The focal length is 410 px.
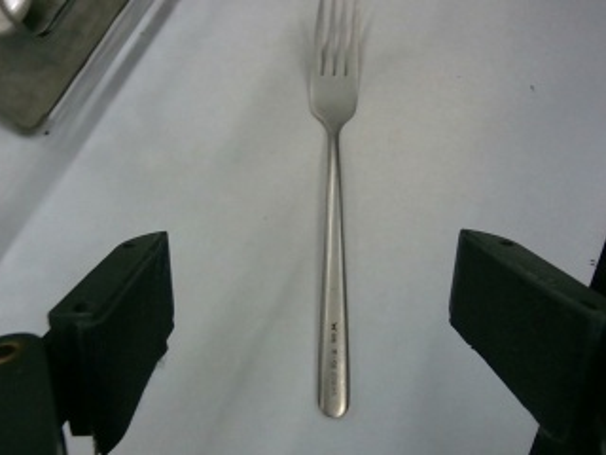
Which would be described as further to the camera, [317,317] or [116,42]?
[116,42]

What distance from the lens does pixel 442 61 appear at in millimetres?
215

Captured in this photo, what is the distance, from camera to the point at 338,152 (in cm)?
19.9

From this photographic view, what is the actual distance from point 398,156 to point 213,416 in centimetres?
14.4

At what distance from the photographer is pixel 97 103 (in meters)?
0.200

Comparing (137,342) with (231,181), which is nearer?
(137,342)

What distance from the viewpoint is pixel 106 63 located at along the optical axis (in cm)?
20.5

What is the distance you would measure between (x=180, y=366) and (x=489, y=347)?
0.128m

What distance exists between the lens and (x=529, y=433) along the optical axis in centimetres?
17.4

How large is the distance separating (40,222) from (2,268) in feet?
0.085

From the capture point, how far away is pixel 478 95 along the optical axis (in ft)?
0.691

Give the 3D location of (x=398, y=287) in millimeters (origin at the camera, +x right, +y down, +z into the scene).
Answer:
(42, 27, 186)

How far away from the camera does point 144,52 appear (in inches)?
8.18

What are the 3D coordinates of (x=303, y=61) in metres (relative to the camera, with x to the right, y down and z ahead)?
(0.000, -0.085, 0.211)

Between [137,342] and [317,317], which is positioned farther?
[317,317]

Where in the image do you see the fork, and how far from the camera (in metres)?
[334, 285], 0.184 metres

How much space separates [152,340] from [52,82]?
0.163 meters

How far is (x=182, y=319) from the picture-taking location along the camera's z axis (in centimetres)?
17.8
